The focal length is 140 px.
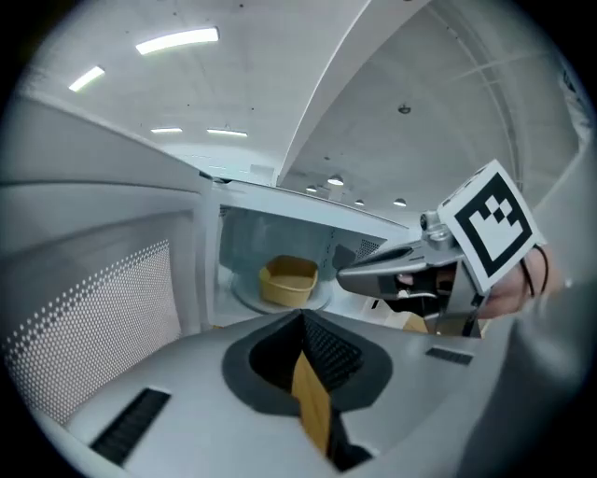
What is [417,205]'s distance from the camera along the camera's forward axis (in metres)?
4.782

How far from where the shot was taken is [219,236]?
0.591 ft

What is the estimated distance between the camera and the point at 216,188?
147 mm

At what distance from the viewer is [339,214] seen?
18.6 cm

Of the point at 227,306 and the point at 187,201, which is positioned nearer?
the point at 187,201

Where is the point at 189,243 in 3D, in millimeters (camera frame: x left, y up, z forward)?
(107, -5, 119)

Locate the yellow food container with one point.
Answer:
(287,281)

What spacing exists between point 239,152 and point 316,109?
4198mm

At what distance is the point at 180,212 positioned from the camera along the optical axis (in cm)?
9.2

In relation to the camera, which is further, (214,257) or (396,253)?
(214,257)

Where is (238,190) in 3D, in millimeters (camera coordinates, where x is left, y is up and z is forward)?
(71, 57, 154)

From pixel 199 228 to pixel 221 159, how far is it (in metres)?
5.681

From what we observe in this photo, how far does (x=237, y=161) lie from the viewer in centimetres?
446.2

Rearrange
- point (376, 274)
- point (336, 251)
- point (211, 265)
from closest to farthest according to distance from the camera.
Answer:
point (376, 274) → point (211, 265) → point (336, 251)

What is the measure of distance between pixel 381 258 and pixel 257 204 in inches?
6.50

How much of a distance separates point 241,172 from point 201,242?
216.85 inches

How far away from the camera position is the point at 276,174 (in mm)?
4897

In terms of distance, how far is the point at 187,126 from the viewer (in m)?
3.324
